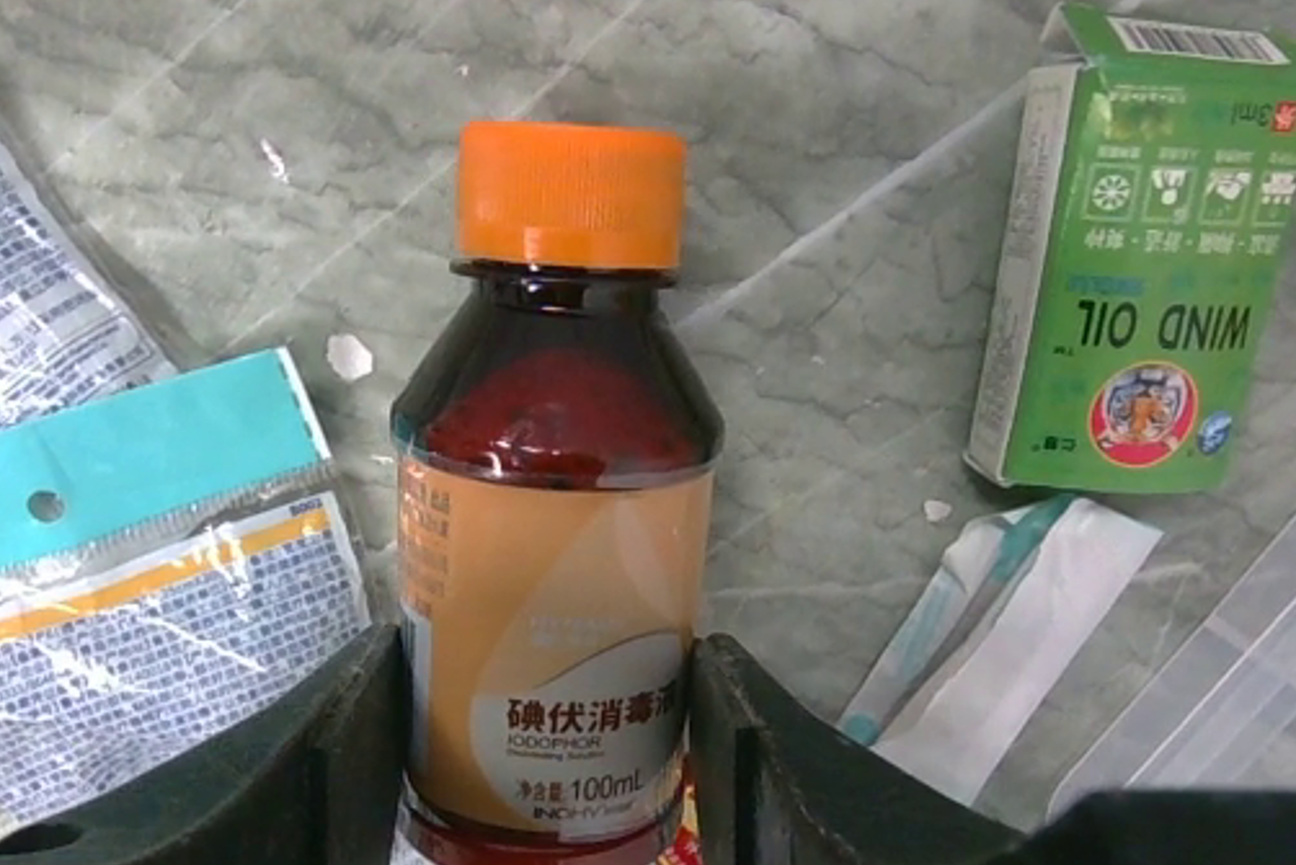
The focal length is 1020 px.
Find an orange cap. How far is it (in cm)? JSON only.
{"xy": [558, 197], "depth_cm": 11.6}
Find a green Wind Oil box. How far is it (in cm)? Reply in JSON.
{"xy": [1168, 132], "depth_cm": 12.7}
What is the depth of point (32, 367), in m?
0.146
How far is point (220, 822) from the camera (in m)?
0.078
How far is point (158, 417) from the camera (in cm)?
14.6
